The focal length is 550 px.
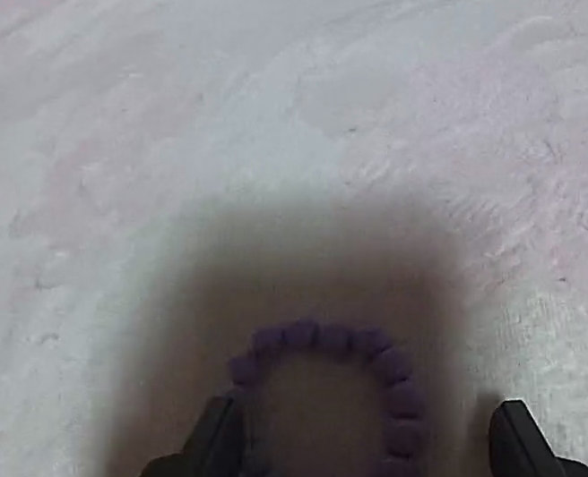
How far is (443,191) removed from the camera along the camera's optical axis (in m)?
0.17

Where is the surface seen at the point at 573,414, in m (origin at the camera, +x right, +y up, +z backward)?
(0.068, -0.043, -0.117)

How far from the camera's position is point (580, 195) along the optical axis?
153 mm

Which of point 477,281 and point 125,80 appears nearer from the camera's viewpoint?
point 477,281

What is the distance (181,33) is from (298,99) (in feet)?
0.38

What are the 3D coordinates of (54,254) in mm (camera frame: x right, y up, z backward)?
(-99, -6, -213)

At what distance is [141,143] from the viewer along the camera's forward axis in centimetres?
23.6

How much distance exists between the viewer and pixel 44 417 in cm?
16.7

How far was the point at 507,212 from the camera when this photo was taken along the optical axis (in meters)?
0.16

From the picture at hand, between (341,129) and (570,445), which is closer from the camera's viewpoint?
(570,445)

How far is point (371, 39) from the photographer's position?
0.23 m

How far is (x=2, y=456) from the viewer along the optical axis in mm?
163

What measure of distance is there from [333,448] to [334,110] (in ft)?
0.42

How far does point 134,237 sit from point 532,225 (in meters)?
0.14

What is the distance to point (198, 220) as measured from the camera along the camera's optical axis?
19.5cm

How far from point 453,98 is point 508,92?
2.1cm
